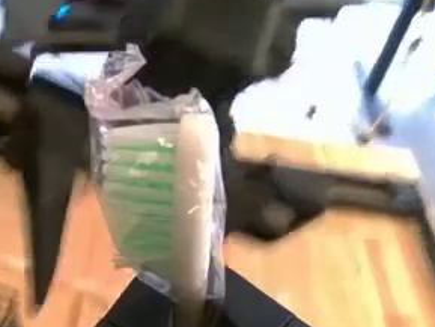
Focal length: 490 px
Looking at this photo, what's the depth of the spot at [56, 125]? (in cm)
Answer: 19.0 centimeters
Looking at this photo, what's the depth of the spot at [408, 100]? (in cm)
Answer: 296.9 centimeters
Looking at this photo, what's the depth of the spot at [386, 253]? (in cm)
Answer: 77.8 centimeters
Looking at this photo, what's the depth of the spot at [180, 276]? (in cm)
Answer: 8.5 centimeters
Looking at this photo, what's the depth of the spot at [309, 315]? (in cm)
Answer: 66.0 centimeters
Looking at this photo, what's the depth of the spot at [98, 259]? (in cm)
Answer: 65.3 centimeters
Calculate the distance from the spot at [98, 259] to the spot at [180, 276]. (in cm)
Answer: 60.1 centimeters
